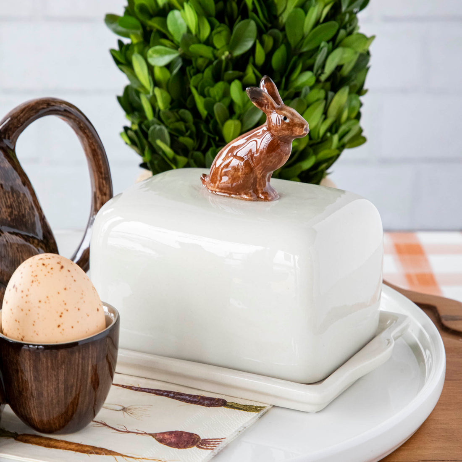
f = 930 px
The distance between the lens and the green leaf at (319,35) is 576 millimeters.
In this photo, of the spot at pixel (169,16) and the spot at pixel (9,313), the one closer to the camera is the spot at pixel (9,313).
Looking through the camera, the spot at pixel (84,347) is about 381 millimeters away.
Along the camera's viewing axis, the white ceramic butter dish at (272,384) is 420 millimeters out.
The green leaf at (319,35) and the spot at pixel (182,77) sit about 90 millimeters from each other.
